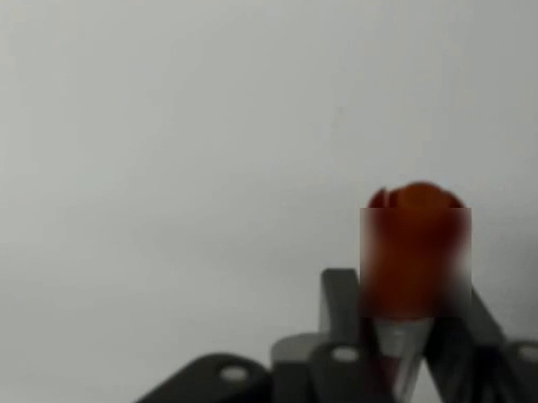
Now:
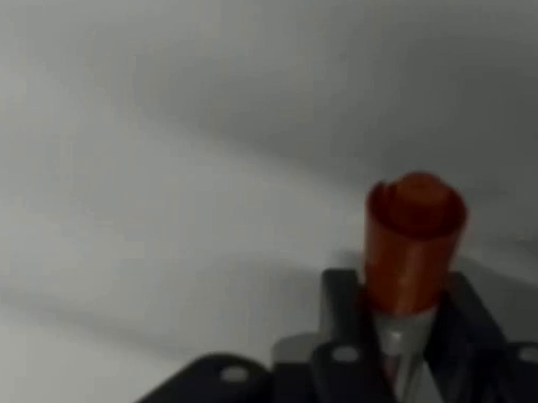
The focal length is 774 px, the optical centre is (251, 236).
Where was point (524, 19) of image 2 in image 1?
[534, 213]
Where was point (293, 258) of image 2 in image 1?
hidden
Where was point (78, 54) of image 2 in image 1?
[304, 265]
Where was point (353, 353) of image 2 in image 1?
on the gripper
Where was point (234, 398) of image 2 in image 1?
on the gripper
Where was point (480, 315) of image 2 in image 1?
on the gripper
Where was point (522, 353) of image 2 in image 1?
on the gripper
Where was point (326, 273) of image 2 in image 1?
on the gripper
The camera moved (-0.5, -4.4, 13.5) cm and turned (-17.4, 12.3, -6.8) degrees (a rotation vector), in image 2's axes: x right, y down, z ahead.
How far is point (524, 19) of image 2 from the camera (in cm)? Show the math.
In image 1: (534, 213)
Lens distortion: small
Without the rotation = (534, 213) rotated by (17.4, -12.3, 6.8) degrees = (380, 0)
Shift in x = 380 - 524 = -144 px
Pixels from centre = 380 - 251 = 129 px
Depth = (focal length · move right - pixels from centre · move ahead) / shift = (774 · (-0.5) - 129 · 13.5) / (-144) = (-387 - 1741.5) / (-144) = -2128.5 / (-144) = 14.8 cm
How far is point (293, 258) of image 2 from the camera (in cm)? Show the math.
In image 1: hidden, so can't triangulate
Depth by eye ≈ 18.3 cm
